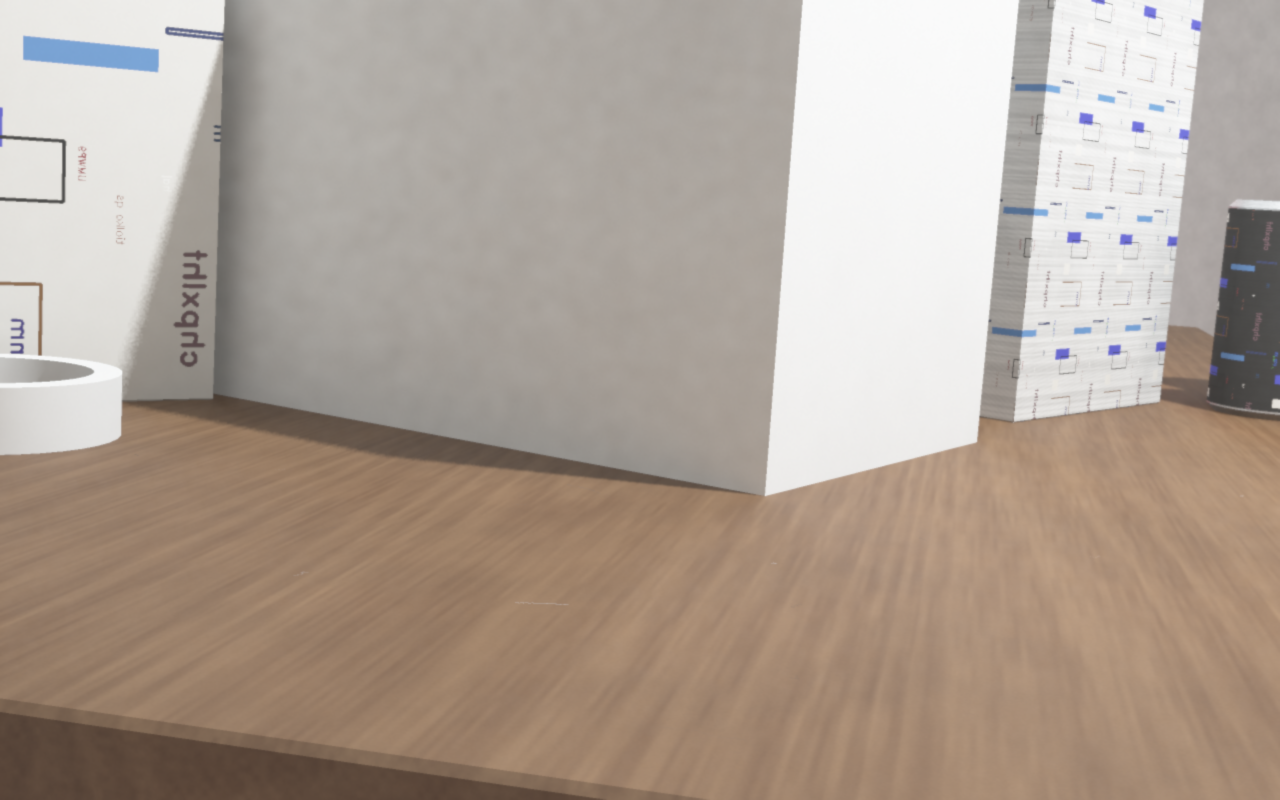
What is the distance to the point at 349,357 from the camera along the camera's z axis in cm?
69.1

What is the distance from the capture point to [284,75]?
2.295 feet

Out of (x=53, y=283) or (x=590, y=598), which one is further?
(x=53, y=283)

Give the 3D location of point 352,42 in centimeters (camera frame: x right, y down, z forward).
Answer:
(-12.2, -15.1, 67.6)

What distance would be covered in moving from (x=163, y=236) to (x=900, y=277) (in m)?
0.318

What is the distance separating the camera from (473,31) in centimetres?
63.9

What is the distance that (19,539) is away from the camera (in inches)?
17.53

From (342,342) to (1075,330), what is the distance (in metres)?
0.397

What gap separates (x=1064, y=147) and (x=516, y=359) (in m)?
0.341

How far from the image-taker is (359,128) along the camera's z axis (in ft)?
2.222

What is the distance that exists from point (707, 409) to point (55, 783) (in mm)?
318

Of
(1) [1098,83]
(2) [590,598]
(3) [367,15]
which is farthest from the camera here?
(1) [1098,83]

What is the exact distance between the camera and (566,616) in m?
0.403

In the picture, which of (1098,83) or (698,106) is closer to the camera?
(698,106)

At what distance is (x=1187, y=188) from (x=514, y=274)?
343.6 cm

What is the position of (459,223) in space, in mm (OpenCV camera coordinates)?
(-73, -72, 651)

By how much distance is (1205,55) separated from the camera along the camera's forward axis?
3.730 metres

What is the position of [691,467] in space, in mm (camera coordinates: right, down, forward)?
(19, 25, 597)

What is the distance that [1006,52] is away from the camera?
71.4 cm

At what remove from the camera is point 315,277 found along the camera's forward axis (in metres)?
0.698

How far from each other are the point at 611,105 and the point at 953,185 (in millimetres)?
167

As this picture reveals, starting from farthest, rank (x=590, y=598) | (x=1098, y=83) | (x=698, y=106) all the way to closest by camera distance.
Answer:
(x=1098, y=83), (x=698, y=106), (x=590, y=598)

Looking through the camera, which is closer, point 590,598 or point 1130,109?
point 590,598
